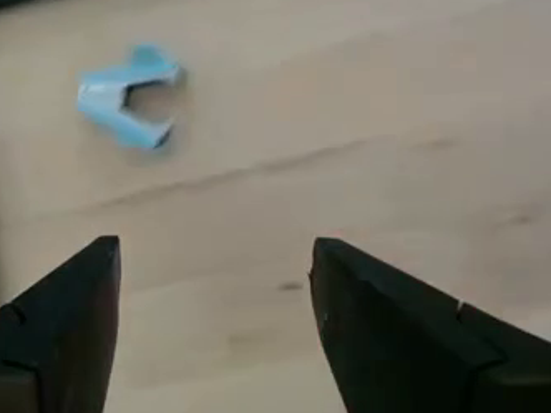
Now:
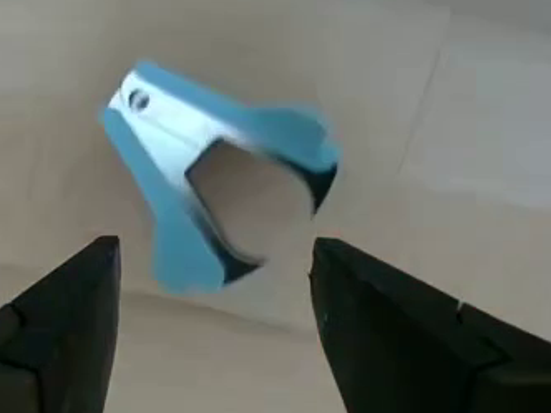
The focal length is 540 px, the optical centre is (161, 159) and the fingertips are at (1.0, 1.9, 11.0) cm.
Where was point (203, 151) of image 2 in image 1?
[126, 97]
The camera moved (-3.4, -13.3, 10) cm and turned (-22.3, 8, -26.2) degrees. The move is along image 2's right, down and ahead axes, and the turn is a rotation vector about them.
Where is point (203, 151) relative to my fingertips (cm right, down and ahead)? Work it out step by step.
Match in image 1: (126, 97)
Lens distortion: small
Without the rotation = (126, 97) rotated by (22.3, -8, 26.2) degrees = (130, -164)
Disparity in y = -164 - 151 = -315 px
Pixels from centre = -164 - 159 = -323 px
Depth = (focal length * move down - pixels from centre * move ahead) / disparity = (540 * (-13.3) - (-323) * 10) / (-315) = (-7182 - (-3230)) / (-315) = -3952 / (-315) = 12.5 cm
Right of the camera = (x - centre x) * depth / focal length = (203 - 161) * 12.5 / 540 = 1.0 cm
Down from the camera = (y - centre y) * depth / focal length = (151 - 159) * 12.5 / 540 = -0.2 cm
From the fingertips = (right, down, depth) - fingertips = (1.0, -0.2, 12.5) - (1.0, 1.9, 11.0) = (0.0, -2.1, 1.5) cm
Between the fingers? no
